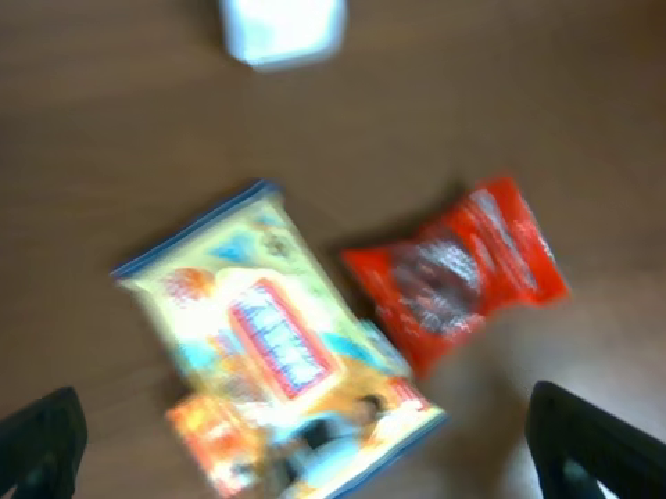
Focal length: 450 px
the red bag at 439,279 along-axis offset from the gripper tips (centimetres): 23.9
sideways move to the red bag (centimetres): 10.2 to the right
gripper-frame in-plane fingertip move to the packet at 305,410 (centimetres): 0.2 to the left, then 15.9 down
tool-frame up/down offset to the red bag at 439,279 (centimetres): 10.5 down
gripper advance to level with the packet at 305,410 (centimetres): 15.4
